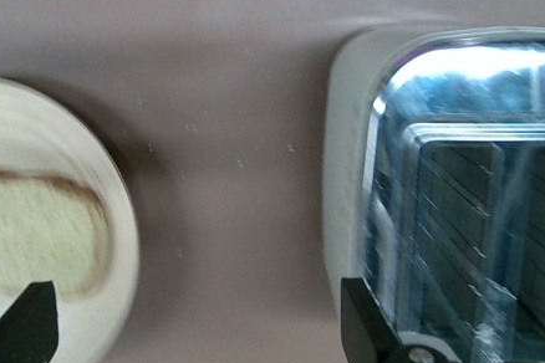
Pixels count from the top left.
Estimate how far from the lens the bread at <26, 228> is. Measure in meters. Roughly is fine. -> ~0.44 metres
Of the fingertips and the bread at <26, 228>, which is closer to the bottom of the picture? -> the fingertips
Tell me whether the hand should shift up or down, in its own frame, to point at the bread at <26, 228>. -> down
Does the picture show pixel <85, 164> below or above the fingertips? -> above
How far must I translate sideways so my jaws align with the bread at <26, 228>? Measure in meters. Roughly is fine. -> left by 0.17 metres
